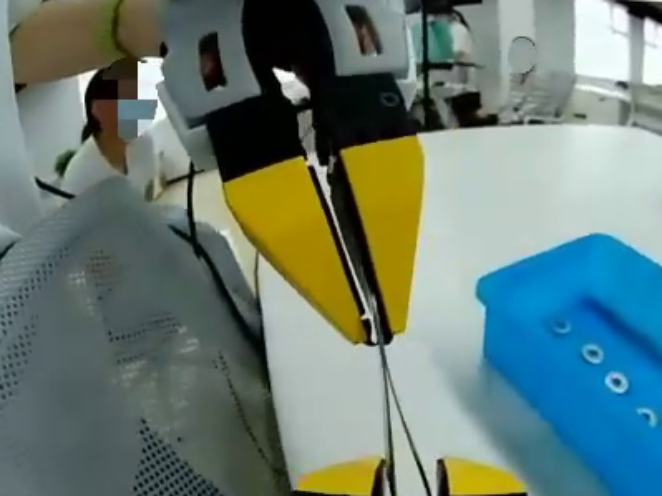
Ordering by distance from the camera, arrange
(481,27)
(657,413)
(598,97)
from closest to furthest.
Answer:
(657,413) → (598,97) → (481,27)

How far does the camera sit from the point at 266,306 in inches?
10.97

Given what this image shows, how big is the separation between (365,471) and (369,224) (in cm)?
6.6

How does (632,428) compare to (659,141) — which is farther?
(659,141)

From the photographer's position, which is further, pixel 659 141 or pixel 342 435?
pixel 659 141

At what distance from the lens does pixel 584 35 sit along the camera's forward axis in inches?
128.02

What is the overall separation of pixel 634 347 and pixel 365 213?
206 mm

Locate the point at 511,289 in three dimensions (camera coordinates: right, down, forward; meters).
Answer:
(0.100, 0.022, 0.175)

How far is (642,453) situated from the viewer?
7.3 cm

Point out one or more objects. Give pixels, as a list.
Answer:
- thin tweezers (389,407)

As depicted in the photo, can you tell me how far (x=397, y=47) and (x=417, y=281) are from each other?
20.4 centimetres

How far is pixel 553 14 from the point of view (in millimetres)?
2558

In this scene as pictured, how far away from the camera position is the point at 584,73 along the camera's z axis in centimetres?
349.9

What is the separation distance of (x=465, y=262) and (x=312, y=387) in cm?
16.3

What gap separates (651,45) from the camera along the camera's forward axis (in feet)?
10.436

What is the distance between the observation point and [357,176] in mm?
79

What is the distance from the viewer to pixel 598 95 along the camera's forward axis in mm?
2213

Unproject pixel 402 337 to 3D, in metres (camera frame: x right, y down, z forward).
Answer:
(0.045, 0.058, 0.219)
